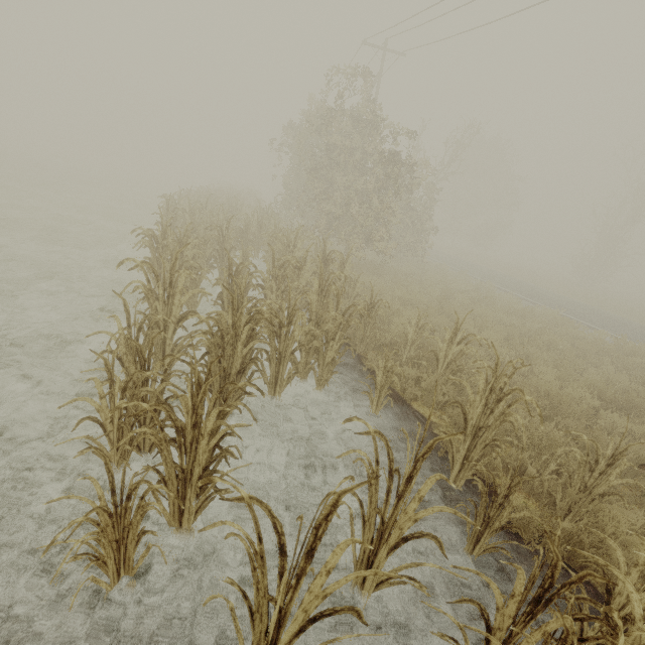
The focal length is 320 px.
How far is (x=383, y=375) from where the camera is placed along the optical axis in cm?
486

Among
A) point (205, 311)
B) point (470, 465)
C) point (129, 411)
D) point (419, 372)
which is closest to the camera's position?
point (129, 411)

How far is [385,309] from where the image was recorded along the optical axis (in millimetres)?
8258

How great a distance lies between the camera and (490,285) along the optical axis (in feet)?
58.0

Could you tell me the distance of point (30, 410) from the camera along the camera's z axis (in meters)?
3.91

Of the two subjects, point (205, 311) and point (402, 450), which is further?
point (205, 311)

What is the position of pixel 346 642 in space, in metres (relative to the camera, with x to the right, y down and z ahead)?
(0.18, 2.48, 2.50)

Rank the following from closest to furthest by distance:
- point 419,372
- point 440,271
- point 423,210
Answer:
point 419,372, point 440,271, point 423,210

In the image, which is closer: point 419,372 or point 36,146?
point 419,372

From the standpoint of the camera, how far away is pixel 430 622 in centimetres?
273

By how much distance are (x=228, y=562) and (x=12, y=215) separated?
14.9 meters

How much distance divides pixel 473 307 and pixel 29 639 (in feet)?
41.1

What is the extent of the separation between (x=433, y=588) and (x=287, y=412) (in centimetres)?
268

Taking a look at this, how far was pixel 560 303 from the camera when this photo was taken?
17922 millimetres

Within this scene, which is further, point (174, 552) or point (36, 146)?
point (36, 146)

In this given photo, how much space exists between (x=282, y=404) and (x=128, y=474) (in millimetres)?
2178

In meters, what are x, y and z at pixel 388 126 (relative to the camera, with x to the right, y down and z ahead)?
(2.74, -8.12, 13.37)

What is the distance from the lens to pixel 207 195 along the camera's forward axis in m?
18.1

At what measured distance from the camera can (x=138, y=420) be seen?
3.32m

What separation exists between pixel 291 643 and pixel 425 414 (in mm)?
3990

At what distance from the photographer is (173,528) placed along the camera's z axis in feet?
9.34
